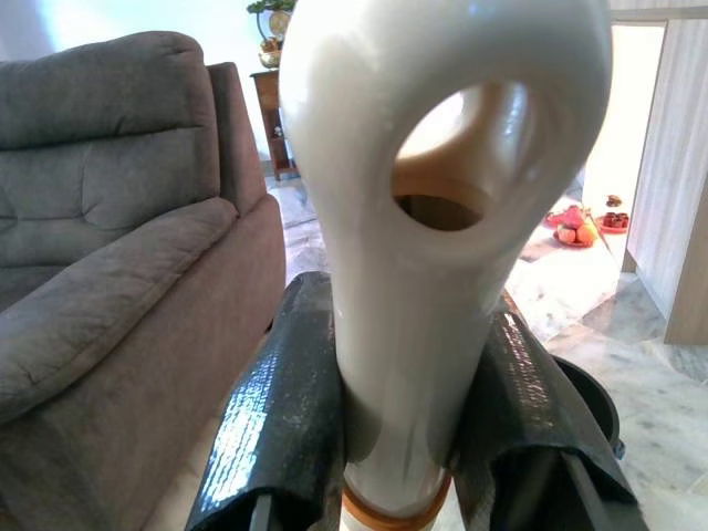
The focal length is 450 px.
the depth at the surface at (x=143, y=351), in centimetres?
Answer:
80.4 centimeters
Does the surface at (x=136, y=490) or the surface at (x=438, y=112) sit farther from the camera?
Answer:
the surface at (x=136, y=490)
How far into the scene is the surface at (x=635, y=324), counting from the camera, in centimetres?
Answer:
124.2 centimeters
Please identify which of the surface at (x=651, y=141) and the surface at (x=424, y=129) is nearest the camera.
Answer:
the surface at (x=424, y=129)
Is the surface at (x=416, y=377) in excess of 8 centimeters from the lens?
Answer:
no
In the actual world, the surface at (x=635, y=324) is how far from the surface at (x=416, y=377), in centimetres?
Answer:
141.1 centimeters
